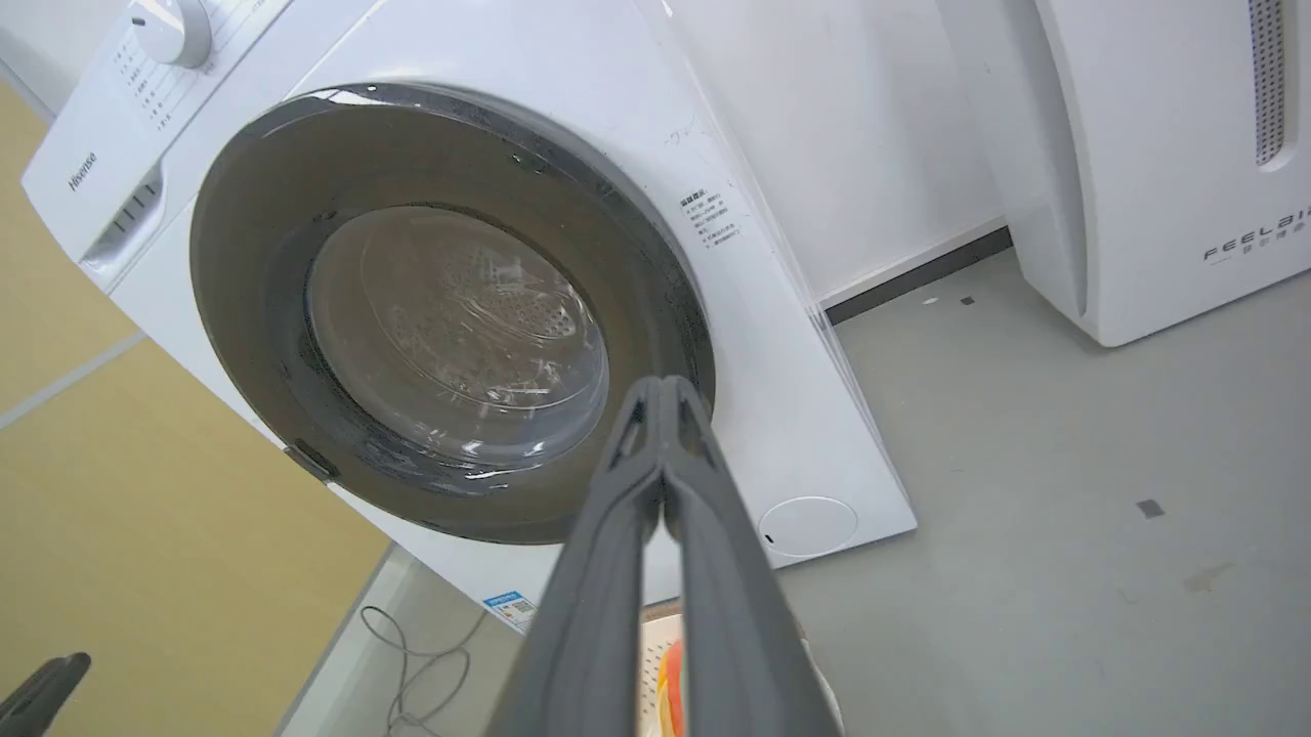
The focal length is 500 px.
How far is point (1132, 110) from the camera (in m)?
0.461
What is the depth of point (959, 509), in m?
0.605
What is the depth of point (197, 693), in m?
0.833
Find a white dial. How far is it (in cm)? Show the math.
Location: (169, 30)
Opposite edges: (134, 34), (211, 34)
Apparent span = 211 - 134 = 77 px
True span ~ 5.9 cm
Depth = focal length * true span / apparent span = 500 * 5.9 / 77 = 38.3 cm
